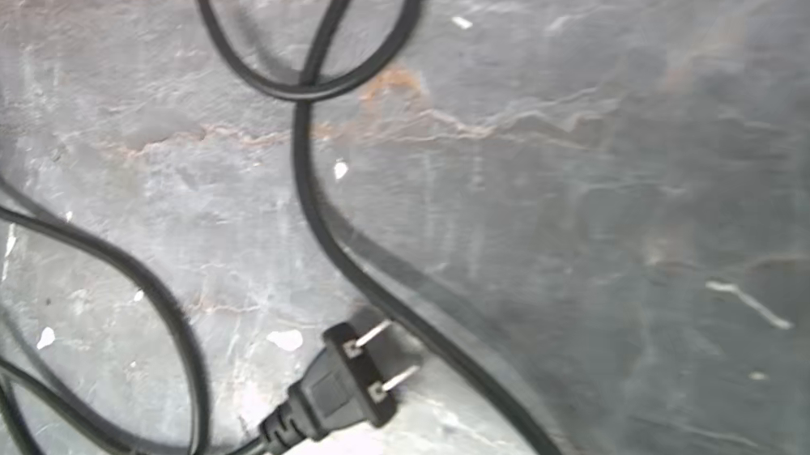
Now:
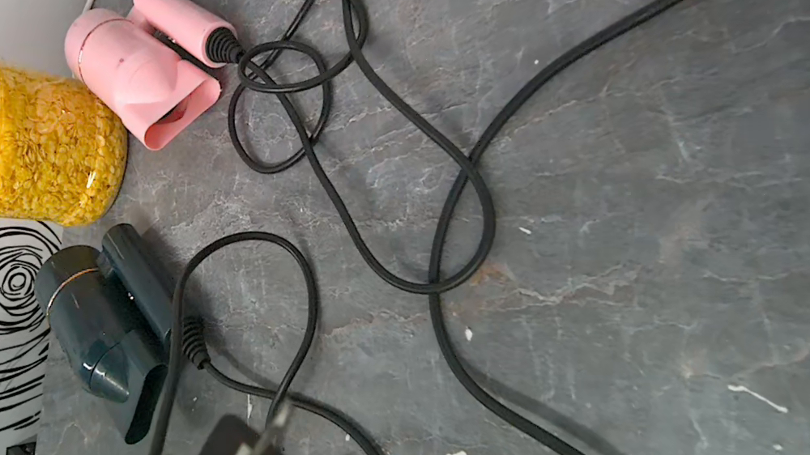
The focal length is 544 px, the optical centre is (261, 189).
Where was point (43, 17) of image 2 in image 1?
out of view
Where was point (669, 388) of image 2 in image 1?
[619, 276]
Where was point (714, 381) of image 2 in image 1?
[691, 274]
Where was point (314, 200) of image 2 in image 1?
out of view
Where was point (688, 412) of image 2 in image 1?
[639, 313]
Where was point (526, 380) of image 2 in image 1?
[409, 243]
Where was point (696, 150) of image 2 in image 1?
out of view
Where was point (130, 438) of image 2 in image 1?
out of view
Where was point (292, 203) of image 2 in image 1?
out of view
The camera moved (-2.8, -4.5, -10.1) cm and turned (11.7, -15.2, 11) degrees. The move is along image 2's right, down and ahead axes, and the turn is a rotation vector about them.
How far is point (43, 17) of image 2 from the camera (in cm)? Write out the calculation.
Match in image 1: out of view, so can't triangulate
Estimated depth ≈ 64.5 cm
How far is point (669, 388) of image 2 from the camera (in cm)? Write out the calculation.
Match in image 1: (619, 276)
Lens distortion: small, but non-square pixels can throw off triangulation
Estimated depth ≈ 20.1 cm
